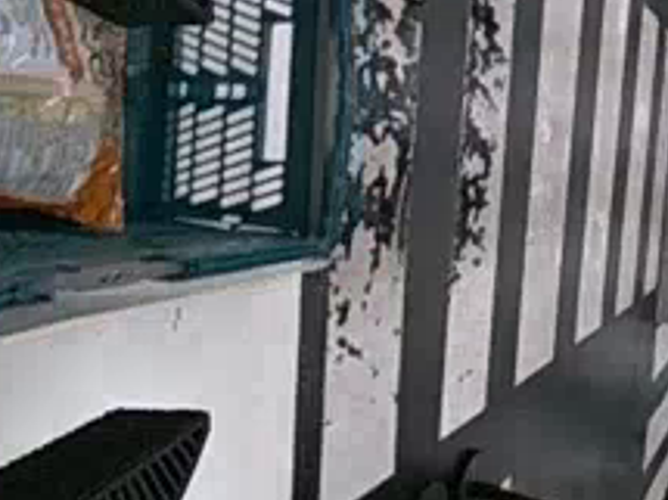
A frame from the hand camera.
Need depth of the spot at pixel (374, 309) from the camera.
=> 84.5 inches.
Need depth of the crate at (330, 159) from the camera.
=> 16.7 inches.
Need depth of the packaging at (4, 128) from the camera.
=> 14.5 inches.
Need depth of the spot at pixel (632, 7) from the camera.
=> 161.5 inches.
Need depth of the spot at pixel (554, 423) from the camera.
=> 149.6 inches.
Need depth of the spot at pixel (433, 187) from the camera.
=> 92.3 inches.
